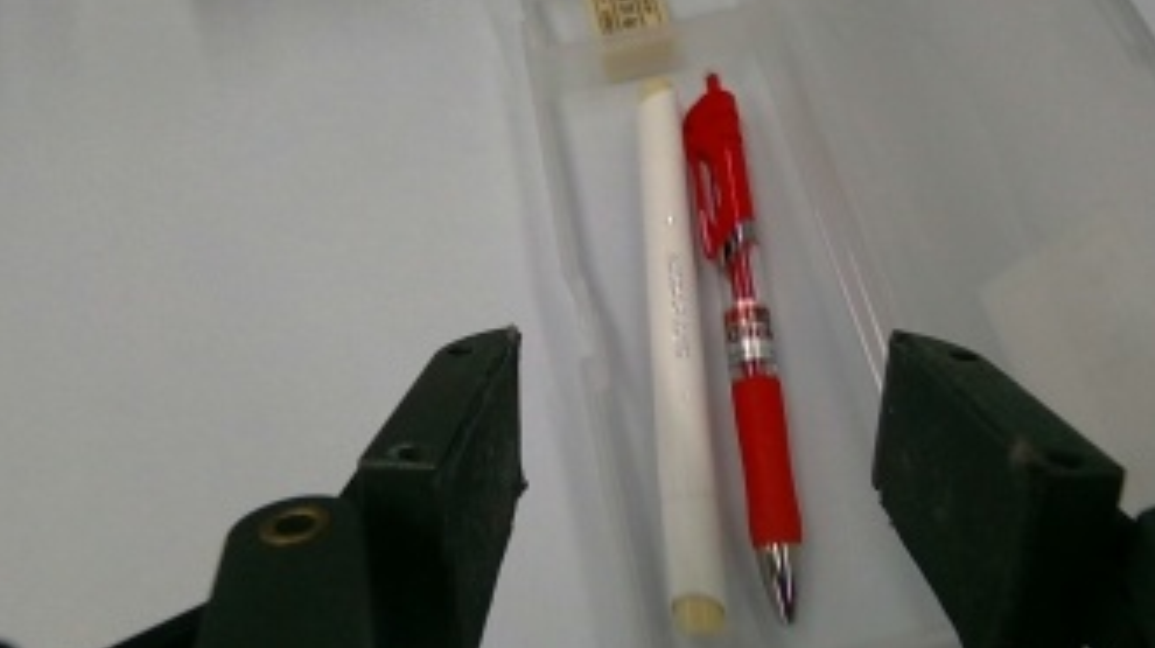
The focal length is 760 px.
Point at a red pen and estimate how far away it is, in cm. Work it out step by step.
Location: (712, 124)
Opposite edges: (706, 97), (793, 619)
Size in the image = sqrt((793 - 706)^2 + (619 - 97)^2) = 529 px
True size: about 13.6 cm
Distance from the camera = focal length * true size / size in the image = 760 * 13.6 / 529 = 19.5 cm
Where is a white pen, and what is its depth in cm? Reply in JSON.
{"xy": [680, 387], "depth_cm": 18.4}
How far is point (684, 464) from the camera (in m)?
0.176
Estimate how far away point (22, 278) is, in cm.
22.4
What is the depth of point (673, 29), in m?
0.238
